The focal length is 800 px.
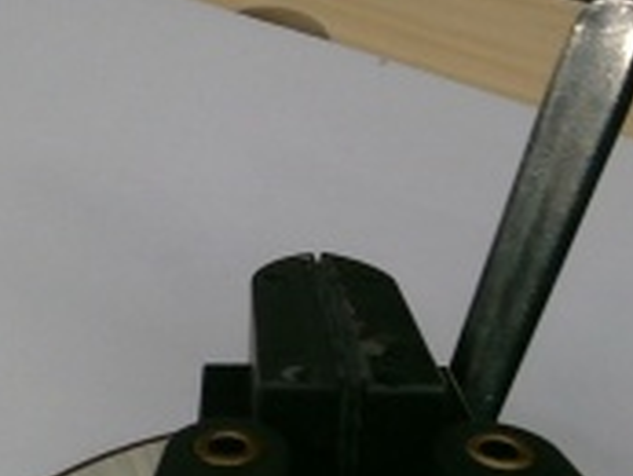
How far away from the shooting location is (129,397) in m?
0.196

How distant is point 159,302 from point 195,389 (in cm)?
2.8

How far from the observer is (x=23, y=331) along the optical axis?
0.674 ft

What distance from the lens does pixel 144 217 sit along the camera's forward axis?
0.230 meters

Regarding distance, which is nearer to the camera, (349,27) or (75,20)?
(75,20)

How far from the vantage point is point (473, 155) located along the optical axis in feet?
0.825

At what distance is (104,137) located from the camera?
0.248 metres

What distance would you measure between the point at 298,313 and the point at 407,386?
0.064ft

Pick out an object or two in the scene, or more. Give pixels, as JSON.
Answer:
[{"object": "spoon", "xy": [561, 170]}]

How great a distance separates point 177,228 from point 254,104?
0.056 metres

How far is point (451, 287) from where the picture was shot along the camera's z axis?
0.724 ft

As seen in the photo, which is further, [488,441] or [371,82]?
[371,82]

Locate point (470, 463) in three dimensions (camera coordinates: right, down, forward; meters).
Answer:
(0.013, 0.020, 0.070)

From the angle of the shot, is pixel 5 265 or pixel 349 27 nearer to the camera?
pixel 5 265

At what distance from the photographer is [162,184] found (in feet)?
0.780

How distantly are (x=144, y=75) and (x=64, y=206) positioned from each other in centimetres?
6.0

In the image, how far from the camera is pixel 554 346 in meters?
0.213

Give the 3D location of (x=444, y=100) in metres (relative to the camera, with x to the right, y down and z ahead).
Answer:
(0.041, -0.045, 0.266)
